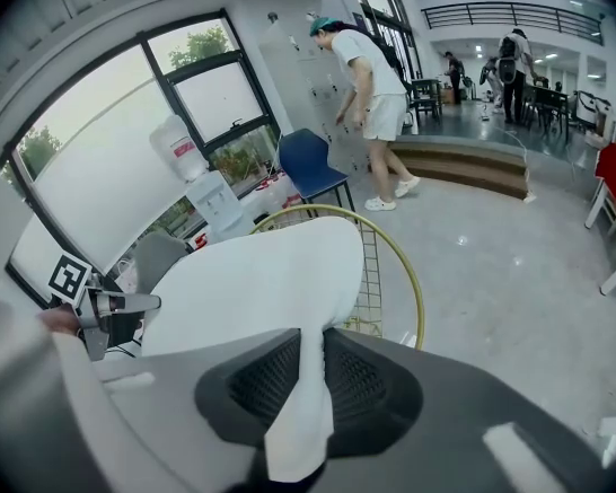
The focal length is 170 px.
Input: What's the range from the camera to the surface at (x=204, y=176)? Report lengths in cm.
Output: approximately 109.0cm
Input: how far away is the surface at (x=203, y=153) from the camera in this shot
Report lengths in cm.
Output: approximately 147.2cm
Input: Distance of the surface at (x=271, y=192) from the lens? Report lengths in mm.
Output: approximately 1587mm
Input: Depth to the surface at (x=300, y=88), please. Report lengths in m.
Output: approximately 1.217m
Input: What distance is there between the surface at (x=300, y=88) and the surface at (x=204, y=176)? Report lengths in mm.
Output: approximately 1150mm
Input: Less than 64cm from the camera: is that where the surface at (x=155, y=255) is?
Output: no
